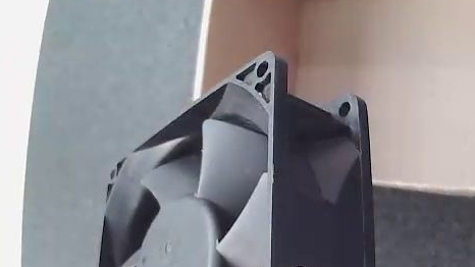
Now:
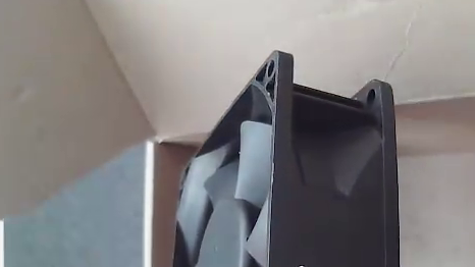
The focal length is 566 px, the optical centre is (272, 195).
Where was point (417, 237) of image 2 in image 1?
[409, 52]
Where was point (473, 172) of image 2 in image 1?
[454, 7]
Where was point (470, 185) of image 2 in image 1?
[451, 16]
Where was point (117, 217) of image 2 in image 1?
[155, 55]
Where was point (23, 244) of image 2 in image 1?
[55, 94]
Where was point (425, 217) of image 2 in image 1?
[416, 38]
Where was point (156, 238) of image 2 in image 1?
[212, 26]
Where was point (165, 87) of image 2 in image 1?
out of view
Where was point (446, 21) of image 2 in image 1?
out of view
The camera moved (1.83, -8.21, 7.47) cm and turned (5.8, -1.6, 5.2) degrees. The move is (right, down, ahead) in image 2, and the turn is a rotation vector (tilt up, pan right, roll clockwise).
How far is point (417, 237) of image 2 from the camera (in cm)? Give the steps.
In image 1: (409, 52)
Lens distortion: too large to triangulate
Estimated depth ~ 25.7 cm
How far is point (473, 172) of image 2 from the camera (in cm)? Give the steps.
In image 1: (454, 7)
Lens distortion: too large to triangulate
Estimated depth ~ 24.0 cm
